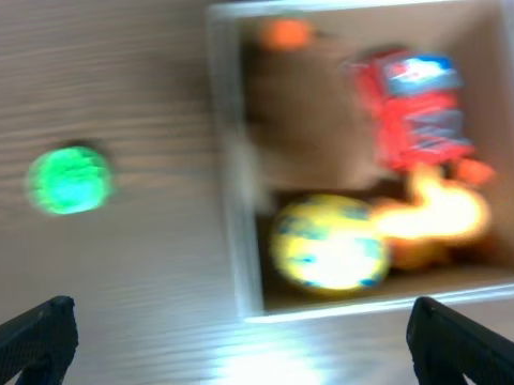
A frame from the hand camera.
Q1. Operator question: how far should I jog the arm left/right and up/down to center on the container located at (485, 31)?
A1. Right by 17.0 centimetres and up by 6.8 centimetres

Q2. distance from camera to the round green ribbed toy?
A2. 26.9 centimetres

Q3. Is the round green ribbed toy leftward or rightward of the gripper?
A3. Left

Q4. If the gripper moves 30 centimetres in the direction it points, is it still short of the container, or not?
A4. No

